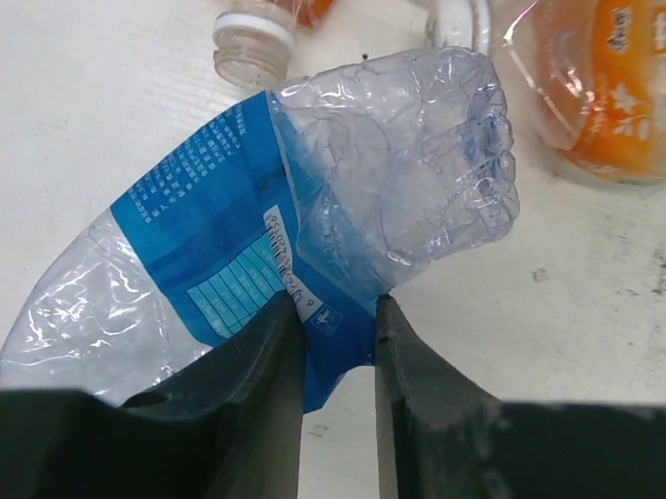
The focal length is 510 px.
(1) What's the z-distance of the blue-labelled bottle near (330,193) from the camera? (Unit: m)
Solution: Estimated at 0.131 metres.
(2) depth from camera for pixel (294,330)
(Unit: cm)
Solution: Its depth is about 12.4 centimetres.
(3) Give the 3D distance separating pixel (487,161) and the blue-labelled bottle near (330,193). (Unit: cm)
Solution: That's roughly 4.0 centimetres.
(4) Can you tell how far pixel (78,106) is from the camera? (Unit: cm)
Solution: Estimated at 22.3 centimetres.
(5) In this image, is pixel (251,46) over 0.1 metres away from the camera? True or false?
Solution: true
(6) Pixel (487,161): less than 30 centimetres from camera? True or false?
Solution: true
